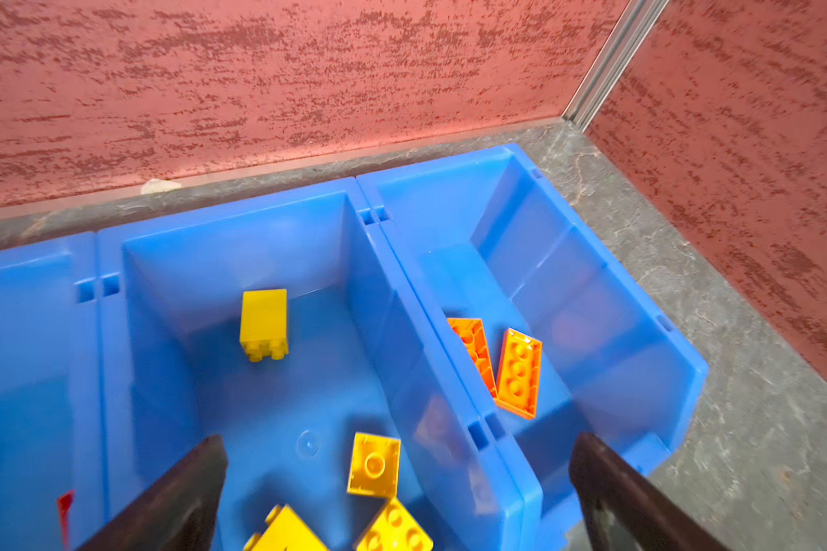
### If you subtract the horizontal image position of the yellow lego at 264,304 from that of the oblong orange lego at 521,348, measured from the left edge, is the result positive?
Yes

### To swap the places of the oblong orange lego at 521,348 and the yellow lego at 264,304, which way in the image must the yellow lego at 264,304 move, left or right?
Right

